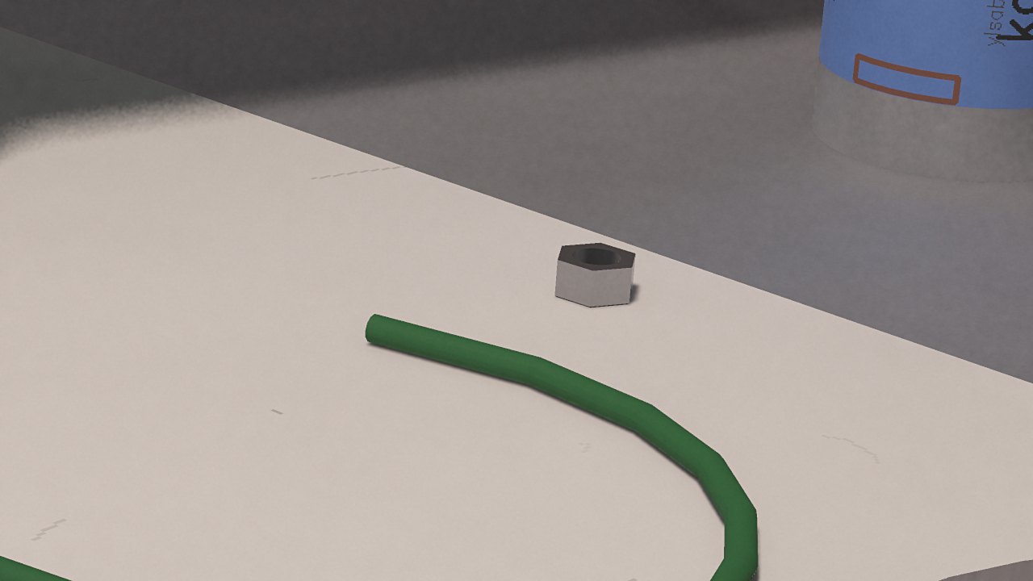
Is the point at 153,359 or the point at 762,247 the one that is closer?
the point at 153,359

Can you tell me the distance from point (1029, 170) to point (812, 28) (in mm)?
108

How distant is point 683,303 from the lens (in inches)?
21.48

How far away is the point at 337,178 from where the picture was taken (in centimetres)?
59.6

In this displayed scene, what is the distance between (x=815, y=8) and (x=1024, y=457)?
0.26m

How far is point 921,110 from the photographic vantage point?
0.62m

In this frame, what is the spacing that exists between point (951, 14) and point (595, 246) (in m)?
0.10

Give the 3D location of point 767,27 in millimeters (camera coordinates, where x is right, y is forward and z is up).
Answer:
(57, 720, 60)

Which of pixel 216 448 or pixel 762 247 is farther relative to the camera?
pixel 762 247

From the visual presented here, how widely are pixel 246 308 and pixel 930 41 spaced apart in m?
0.16

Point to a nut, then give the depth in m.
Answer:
(595, 274), 0.538 m

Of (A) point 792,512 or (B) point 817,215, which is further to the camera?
(B) point 817,215

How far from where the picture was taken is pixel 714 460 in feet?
1.54

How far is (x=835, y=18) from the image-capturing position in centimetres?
63.2

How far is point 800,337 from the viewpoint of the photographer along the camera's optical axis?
0.53m

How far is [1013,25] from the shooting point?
0.61m

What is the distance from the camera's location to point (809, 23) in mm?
726

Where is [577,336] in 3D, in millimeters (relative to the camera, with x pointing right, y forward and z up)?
(10, 527, -8)
